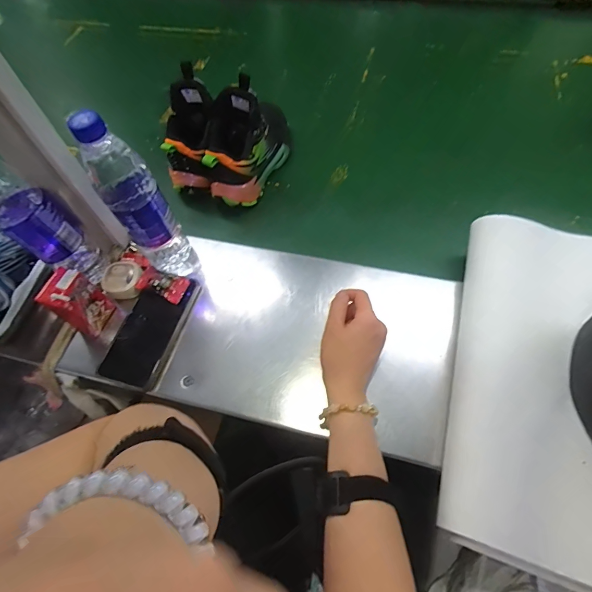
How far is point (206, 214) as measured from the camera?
629mm

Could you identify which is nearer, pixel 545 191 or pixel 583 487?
pixel 583 487

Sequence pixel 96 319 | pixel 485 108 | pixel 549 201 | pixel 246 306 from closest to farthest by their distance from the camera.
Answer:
pixel 96 319 → pixel 246 306 → pixel 549 201 → pixel 485 108

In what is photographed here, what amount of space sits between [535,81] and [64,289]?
0.89 metres

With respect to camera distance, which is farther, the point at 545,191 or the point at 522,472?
the point at 545,191

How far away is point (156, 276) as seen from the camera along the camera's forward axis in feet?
1.69

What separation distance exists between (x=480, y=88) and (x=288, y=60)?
400mm

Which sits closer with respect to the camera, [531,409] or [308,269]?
[531,409]

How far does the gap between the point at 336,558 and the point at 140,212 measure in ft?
1.30

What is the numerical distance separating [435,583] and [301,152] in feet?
2.29

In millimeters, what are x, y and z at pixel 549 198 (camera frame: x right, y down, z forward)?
(415, -160, 621)

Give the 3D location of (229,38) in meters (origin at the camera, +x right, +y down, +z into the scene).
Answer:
(-0.150, -0.574, 0.846)

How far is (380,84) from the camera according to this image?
0.76 metres

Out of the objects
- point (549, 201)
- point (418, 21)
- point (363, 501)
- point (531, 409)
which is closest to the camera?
point (363, 501)

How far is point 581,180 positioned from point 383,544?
0.64 m

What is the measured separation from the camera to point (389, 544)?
0.31 metres

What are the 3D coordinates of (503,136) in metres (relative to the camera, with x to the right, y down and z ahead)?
(0.363, -0.279, 0.663)

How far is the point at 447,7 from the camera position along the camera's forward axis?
0.82 m

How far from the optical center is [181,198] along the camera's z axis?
632 millimetres

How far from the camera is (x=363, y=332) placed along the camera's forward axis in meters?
0.40

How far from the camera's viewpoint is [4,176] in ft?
1.36

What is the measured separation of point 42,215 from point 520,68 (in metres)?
0.90

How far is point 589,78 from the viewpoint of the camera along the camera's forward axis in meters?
0.71
